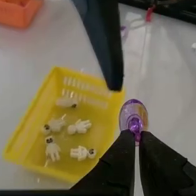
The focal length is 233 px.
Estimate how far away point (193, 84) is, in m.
0.46
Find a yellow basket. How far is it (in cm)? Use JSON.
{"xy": [31, 130], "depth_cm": 29.8}
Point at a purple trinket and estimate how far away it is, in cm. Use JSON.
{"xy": [134, 116], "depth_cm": 11.6}
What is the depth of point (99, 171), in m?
0.07
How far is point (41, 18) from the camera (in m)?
0.48
